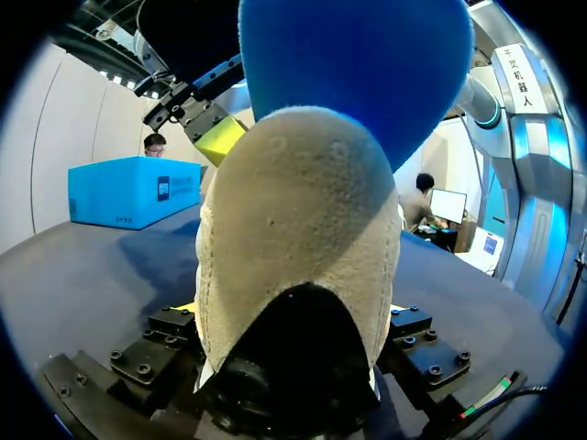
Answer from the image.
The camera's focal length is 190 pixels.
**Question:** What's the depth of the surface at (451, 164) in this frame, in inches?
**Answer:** Roughly 84 in.

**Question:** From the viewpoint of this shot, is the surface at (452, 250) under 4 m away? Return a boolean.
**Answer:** True

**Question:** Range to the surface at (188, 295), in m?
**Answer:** Roughly 0.15 m.

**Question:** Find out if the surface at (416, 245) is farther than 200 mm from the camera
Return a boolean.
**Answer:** True

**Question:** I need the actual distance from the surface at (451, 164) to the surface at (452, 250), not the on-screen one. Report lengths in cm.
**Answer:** Around 137 cm.

